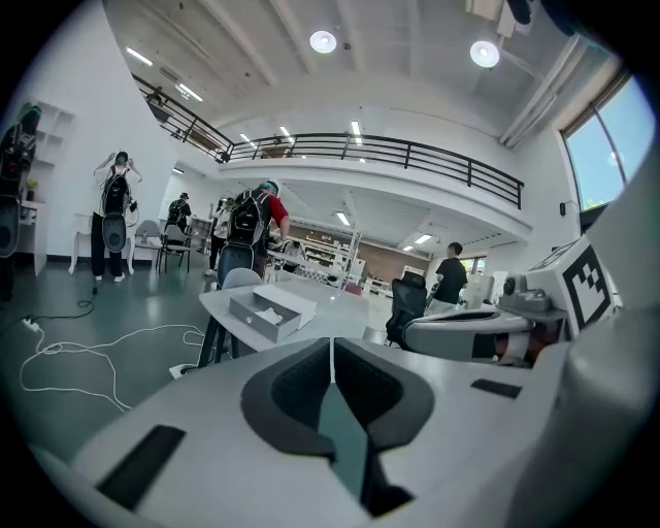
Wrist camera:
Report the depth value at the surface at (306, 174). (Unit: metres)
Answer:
2.844 m
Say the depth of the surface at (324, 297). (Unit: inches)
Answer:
42.7 in
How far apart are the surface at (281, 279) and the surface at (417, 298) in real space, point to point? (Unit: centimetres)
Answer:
150.7 cm
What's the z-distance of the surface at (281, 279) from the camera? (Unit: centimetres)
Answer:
121.8 cm
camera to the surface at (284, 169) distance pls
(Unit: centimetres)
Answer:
300.9 cm
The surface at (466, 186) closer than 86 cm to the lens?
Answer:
no
